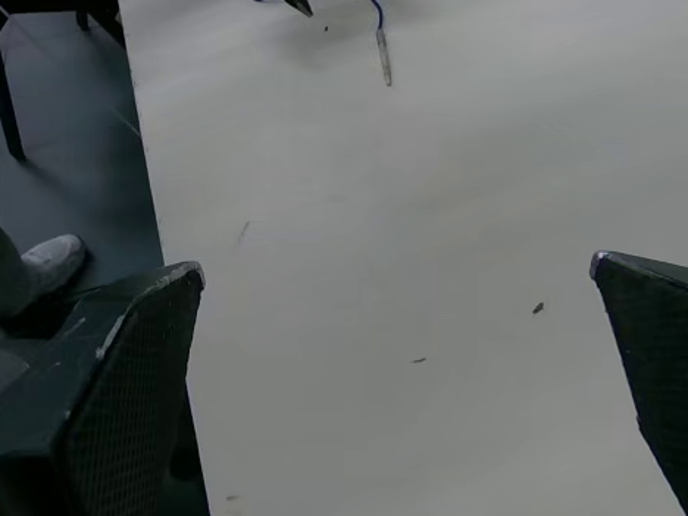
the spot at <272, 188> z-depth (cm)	33.0
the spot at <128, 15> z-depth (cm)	45.1
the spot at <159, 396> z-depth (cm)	8.0
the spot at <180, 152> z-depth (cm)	35.6
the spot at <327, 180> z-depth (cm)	32.9
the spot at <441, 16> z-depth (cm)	40.8
